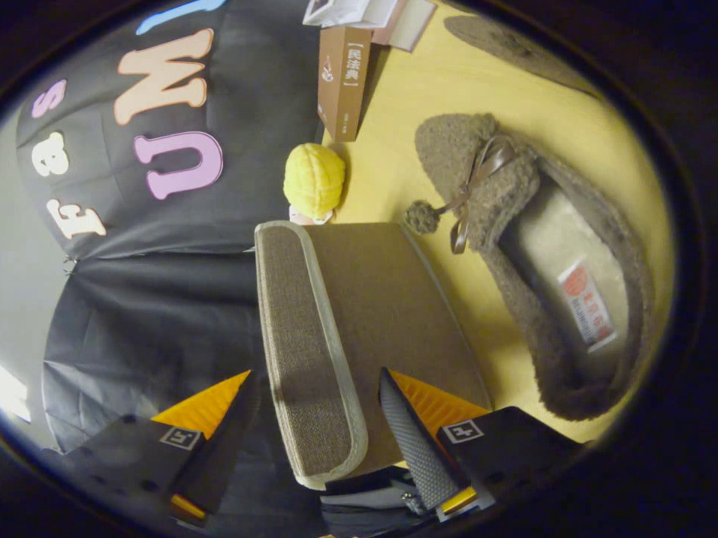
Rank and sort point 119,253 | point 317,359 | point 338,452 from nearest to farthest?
point 338,452
point 317,359
point 119,253

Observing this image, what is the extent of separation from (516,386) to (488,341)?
0.054m

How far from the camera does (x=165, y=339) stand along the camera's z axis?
0.619m

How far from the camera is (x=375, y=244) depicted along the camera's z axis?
253mm

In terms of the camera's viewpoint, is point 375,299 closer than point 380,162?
Yes

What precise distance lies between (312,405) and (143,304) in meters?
0.949

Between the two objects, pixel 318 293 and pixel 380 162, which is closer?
pixel 318 293

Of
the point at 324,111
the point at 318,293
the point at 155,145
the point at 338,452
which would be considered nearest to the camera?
the point at 338,452

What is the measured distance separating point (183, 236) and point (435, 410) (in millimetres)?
1141

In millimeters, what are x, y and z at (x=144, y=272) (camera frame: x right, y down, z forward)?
(-884, 6, 741)

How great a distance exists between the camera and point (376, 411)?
5.40 inches

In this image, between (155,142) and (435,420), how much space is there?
3.237 ft

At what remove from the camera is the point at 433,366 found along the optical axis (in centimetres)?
17.3

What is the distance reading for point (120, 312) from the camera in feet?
1.940

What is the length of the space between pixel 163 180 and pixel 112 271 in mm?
545

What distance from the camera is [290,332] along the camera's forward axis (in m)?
0.156

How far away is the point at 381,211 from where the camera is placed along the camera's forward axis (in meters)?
0.354

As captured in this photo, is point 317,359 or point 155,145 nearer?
point 317,359

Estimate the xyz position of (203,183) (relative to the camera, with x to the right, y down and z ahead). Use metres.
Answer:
(-0.556, -0.377, 0.729)

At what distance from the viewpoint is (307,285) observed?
18.6cm

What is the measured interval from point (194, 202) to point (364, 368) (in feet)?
3.177

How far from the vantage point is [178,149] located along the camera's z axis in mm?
569

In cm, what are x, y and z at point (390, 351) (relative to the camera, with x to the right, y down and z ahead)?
(2.5, 6.9, 17.2)
